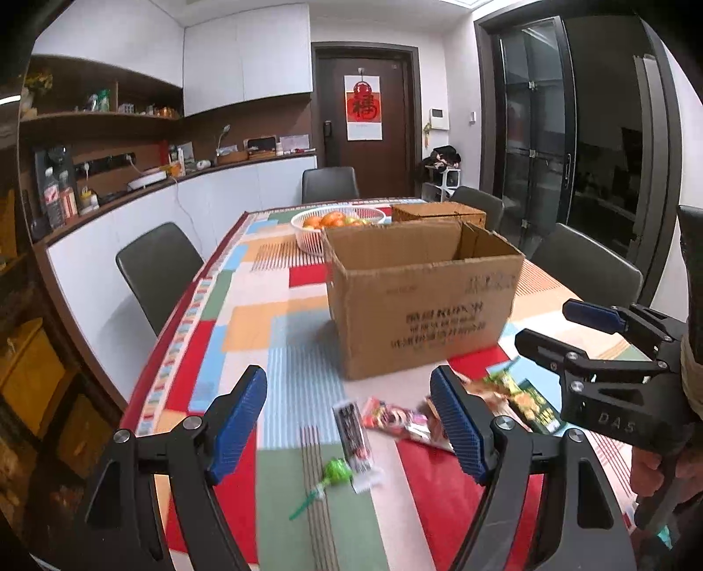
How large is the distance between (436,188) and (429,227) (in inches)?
81.86

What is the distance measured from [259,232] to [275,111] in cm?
162.4

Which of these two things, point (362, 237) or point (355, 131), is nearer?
point (362, 237)

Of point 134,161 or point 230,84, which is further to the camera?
point 230,84

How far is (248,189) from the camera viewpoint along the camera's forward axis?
1847mm

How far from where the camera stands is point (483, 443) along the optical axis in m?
0.064

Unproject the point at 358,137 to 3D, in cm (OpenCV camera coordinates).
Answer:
(9.0, -149.4, 218.5)

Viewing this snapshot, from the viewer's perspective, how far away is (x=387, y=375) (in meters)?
0.331

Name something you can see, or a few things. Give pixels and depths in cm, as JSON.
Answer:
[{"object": "red paper hanging", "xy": [364, 108], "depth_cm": 203.6}, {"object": "long table", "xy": [264, 316], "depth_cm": 45.3}]

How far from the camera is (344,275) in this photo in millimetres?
248

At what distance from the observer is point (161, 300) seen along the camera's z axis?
70.7cm

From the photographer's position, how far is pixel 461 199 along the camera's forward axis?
1004 millimetres

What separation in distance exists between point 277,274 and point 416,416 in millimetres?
436

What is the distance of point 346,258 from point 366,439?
24.8 cm

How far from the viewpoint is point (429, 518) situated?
17.4 cm

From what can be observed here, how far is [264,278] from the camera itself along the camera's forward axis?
577 mm

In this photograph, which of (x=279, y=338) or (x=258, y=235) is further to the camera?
(x=258, y=235)

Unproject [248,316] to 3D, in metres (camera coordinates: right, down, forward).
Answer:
(-0.176, 0.032, 0.455)
